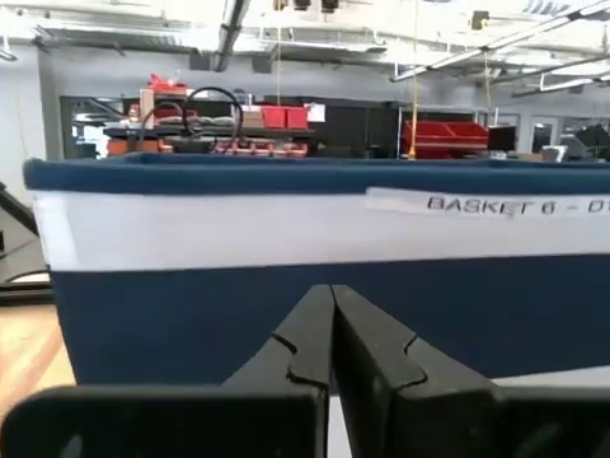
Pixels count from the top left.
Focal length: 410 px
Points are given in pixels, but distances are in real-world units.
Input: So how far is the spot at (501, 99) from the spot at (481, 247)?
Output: Approximately 5.73 m.
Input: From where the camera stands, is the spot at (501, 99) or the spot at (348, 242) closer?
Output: It looks like the spot at (348, 242) is nearer.
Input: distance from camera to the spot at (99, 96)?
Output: The spot at (99, 96) sits about 4.60 m away.
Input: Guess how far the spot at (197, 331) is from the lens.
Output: Roughly 0.14 m from the viewpoint.
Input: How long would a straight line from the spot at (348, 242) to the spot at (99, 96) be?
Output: It's about 5.28 m.
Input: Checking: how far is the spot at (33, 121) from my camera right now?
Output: Approximately 4.50 m.
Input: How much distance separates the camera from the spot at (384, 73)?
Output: About 4.93 m from the camera.
